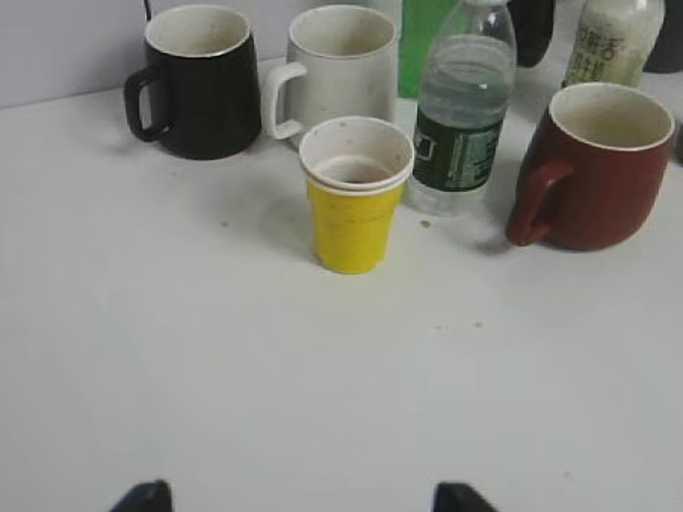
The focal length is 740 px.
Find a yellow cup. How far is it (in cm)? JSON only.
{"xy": [358, 159], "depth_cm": 49.8}
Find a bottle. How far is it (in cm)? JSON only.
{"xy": [469, 76], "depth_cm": 46.7}
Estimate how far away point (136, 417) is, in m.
0.42
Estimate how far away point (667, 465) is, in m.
0.40
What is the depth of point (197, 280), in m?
0.50
